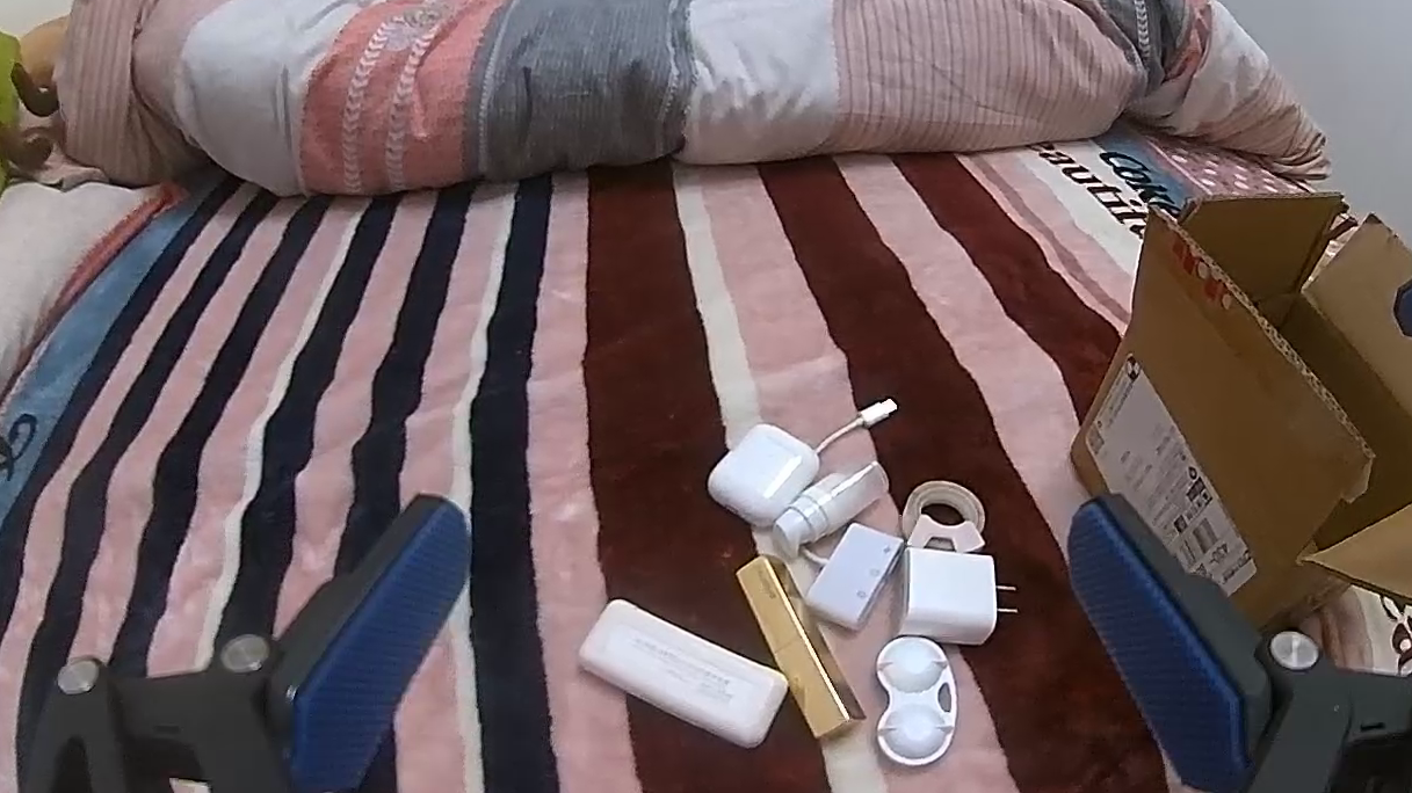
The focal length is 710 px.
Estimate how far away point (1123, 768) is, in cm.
23.7
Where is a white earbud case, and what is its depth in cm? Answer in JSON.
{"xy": [760, 468], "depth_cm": 35.1}
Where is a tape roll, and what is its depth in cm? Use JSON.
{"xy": [946, 511], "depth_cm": 35.0}
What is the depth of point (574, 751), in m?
0.24
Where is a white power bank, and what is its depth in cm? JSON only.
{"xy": [682, 669], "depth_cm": 26.1}
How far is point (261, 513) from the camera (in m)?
0.30
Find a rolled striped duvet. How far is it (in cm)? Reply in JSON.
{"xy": [658, 51], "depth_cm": 56.8}
